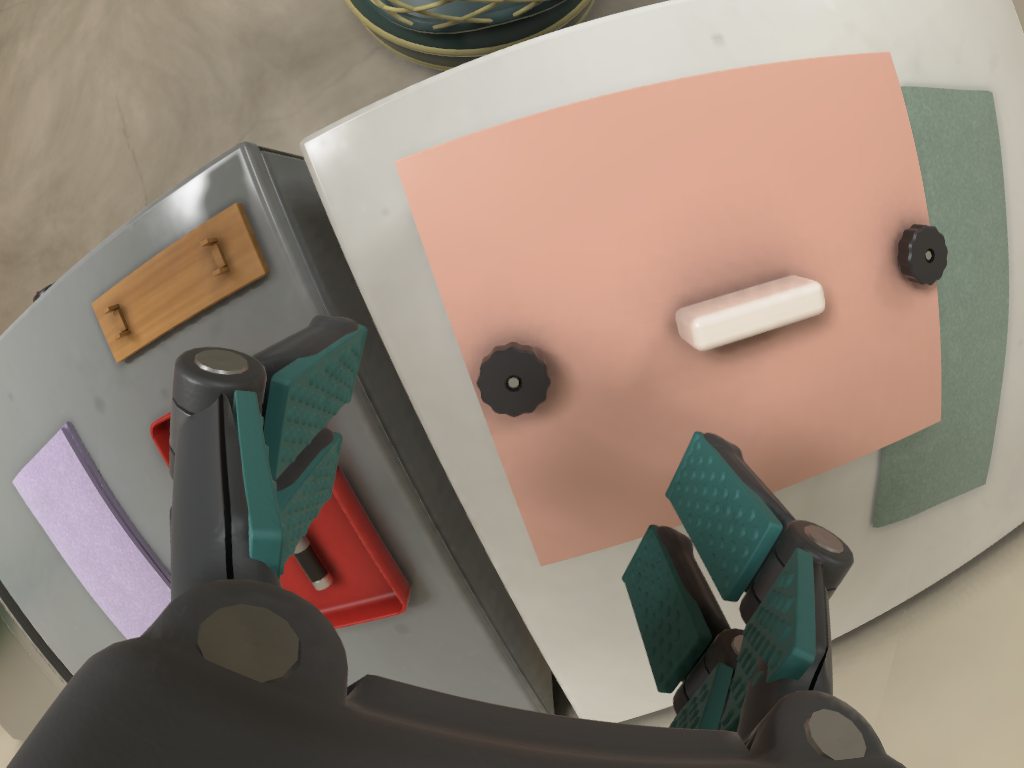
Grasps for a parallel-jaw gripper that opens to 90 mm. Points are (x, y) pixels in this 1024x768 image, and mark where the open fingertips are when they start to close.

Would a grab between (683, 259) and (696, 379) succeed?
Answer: Yes

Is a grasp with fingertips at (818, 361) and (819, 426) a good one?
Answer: No

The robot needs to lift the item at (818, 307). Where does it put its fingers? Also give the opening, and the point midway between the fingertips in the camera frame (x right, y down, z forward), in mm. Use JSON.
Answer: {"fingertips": [[733, 264], [749, 347]], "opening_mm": 36, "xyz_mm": [95, -32, 202]}

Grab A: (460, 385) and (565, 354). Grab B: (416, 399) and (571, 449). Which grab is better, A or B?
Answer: A

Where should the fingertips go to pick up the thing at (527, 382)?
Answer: [[452, 374], [574, 374]]

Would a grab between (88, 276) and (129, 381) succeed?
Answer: No

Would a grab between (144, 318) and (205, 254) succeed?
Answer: No

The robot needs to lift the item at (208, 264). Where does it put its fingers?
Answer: [[154, 241], [194, 335]]

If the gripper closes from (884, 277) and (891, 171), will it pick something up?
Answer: No

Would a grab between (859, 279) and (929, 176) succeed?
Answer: No

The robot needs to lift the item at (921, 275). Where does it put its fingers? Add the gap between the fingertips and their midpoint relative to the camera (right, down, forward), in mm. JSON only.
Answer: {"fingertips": [[909, 303], [917, 201]], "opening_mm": 50, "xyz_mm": [192, -63, 195]}

